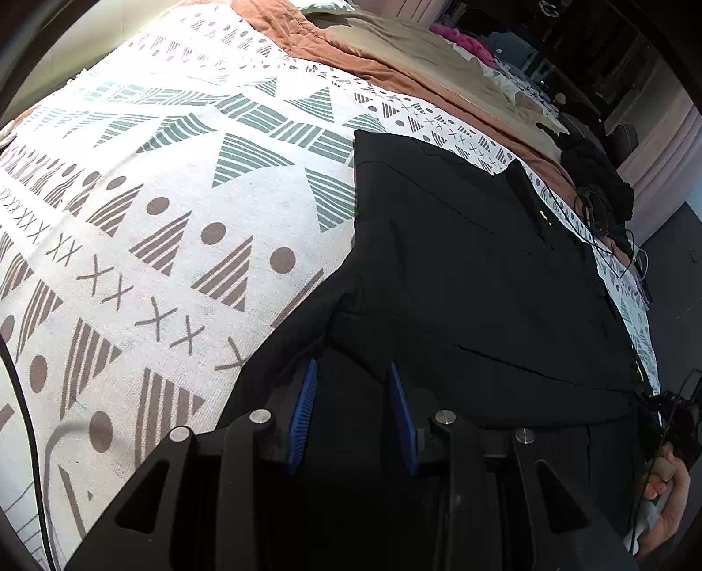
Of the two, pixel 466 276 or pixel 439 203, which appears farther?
pixel 439 203

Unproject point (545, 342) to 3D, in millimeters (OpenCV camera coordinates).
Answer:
(166, 46, 184)

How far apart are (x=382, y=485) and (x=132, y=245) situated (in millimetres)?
178

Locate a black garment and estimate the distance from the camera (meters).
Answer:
(462, 263), 0.184 meters

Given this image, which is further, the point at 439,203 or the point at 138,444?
the point at 439,203

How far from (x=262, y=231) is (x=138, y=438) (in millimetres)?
131

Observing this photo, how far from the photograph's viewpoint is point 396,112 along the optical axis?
36.2cm

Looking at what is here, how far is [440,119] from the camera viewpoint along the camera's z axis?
16.13 inches

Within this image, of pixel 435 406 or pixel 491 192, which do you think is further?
pixel 491 192

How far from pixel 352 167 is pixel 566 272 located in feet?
0.99

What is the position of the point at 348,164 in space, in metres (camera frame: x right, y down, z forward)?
(-0.002, -0.112, 0.235)

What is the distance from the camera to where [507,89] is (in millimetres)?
895

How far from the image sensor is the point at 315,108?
27.6 cm

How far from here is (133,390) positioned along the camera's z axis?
0.08 meters

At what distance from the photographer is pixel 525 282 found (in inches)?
8.43

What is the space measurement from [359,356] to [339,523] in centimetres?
8.1

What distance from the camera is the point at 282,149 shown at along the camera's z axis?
214mm

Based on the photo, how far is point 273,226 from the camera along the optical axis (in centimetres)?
16.1
